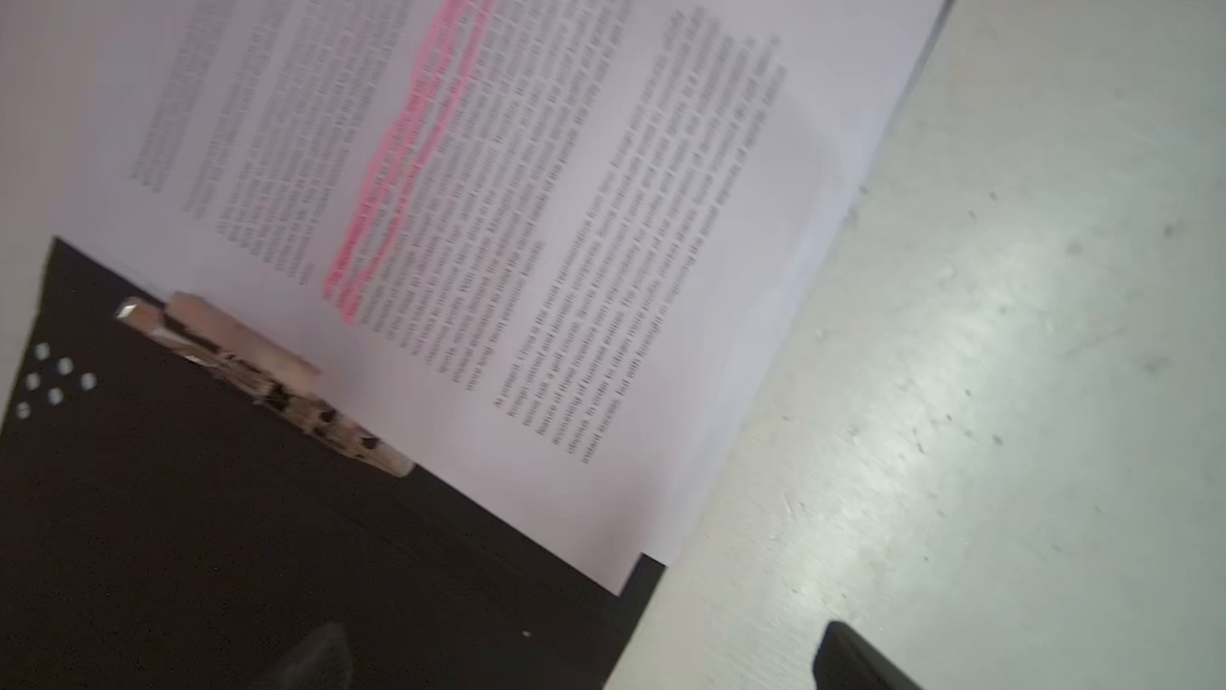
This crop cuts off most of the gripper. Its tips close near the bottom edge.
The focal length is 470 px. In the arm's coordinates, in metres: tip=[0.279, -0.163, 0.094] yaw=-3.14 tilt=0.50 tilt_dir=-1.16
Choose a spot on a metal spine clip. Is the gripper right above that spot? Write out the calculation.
Metal spine clip: at (266, 383)
Spot straight below the gripper: (612, 532)
Offset right in the picture ≈ -0.147 m
Offset up in the picture ≈ 0.052 m
Picture right, in the arm's axes = (cos(yaw), sin(yaw)) = (cos(-3.14), sin(-3.14)) = (-1.000, -0.002)
Picture up, in the arm's axes = (-sin(yaw), cos(yaw)) = (0.002, -1.000)
Move = offset right * picture right + offset up * picture up = -0.147 * (-1.000, -0.002) + 0.052 * (0.002, -1.000) = (0.147, -0.052) m
New position = tip + move = (0.279, -0.163) + (0.147, -0.052) = (0.426, -0.215) m
Length of the move = sqrt(0.147^2 + (-0.052)^2) = 0.156 m
Lined up (within 0.02 m)? 0.156 >= 0.02, so no
